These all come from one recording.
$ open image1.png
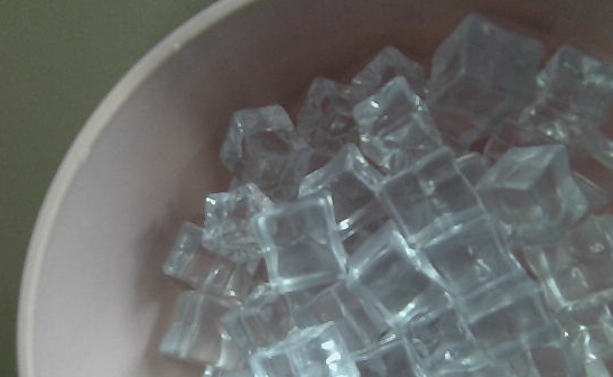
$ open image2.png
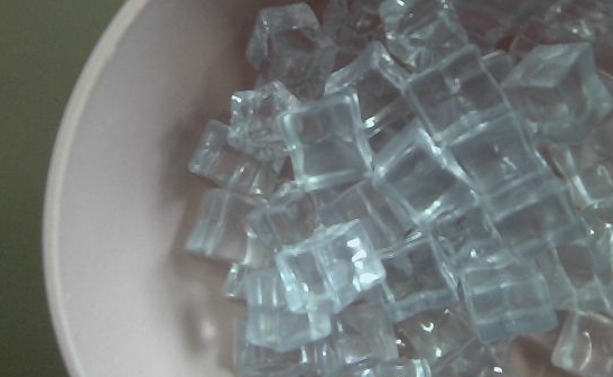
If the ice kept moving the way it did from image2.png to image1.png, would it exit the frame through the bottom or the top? The bottom
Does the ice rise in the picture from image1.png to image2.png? Yes
